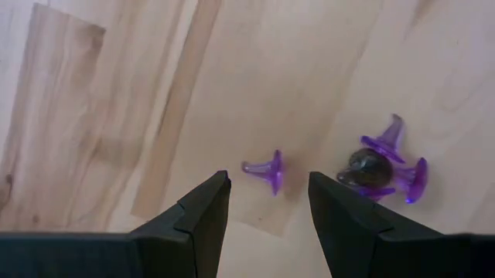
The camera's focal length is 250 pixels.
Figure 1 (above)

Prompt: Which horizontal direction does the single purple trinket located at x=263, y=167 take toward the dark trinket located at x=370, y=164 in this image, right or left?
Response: Right.

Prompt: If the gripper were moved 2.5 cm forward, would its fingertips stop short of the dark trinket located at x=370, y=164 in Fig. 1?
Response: No.

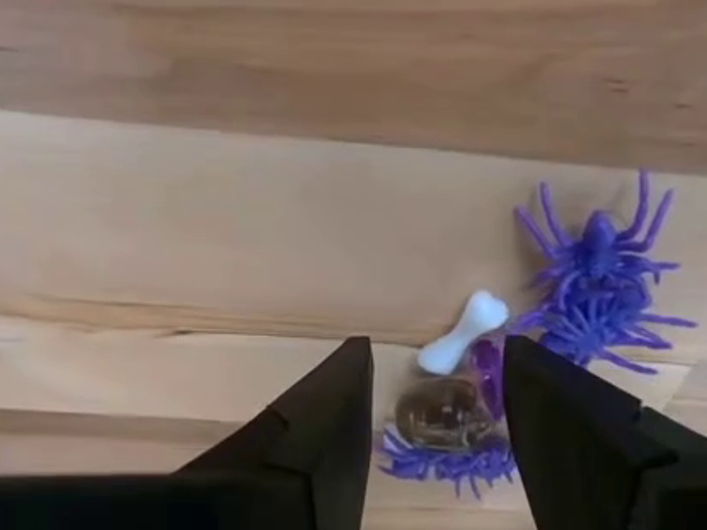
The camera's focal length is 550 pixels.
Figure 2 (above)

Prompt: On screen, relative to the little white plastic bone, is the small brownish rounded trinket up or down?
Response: Down.

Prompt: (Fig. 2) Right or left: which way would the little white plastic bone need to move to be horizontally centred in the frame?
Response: Left.

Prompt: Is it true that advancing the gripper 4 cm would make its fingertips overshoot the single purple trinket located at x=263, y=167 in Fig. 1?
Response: Yes.

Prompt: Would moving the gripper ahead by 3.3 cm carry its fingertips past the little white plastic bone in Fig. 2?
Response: Yes.

